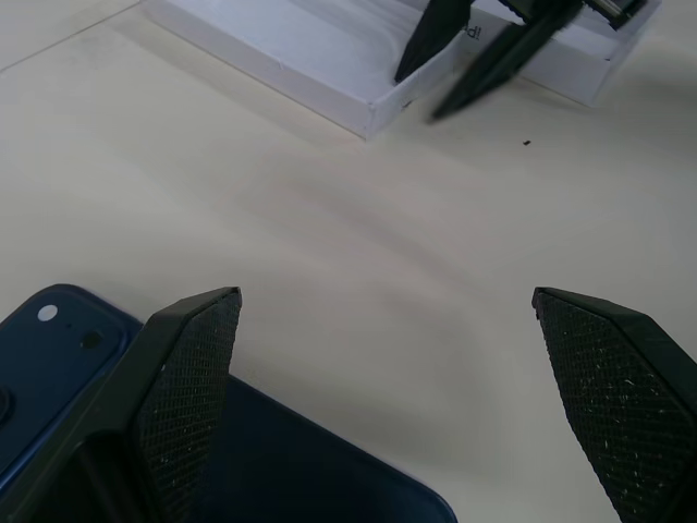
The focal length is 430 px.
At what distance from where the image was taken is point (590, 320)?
80 millimetres

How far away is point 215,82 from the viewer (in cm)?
23.4

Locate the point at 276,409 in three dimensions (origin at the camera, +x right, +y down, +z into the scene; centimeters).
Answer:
(-2.2, 4.4, 12.9)

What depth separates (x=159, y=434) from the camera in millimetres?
61

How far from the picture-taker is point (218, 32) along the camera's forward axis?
23.5 centimetres

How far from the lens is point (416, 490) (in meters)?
0.12

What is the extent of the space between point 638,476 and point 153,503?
0.07 m

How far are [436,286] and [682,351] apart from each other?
98mm

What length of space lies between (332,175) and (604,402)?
5.82 inches

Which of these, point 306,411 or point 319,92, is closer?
point 306,411

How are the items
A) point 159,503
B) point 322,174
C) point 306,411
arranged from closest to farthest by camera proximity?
point 159,503, point 306,411, point 322,174

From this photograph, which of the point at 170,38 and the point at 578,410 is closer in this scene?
the point at 578,410

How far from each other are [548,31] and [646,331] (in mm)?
168

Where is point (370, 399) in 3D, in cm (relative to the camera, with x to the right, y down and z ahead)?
(0.7, 4.4, 13.8)

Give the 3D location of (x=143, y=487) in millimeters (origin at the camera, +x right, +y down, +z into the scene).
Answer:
(-28, 31, 59)

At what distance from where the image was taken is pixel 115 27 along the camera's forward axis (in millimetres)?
262

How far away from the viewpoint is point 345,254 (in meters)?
0.17

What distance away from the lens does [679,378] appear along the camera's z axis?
2.44 inches

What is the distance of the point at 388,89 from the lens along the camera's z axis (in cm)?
23.3

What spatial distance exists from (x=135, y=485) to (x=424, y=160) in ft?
0.58

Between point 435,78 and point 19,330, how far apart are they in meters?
0.22

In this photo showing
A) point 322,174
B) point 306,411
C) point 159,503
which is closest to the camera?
point 159,503

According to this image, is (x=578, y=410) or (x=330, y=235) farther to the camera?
(x=330, y=235)
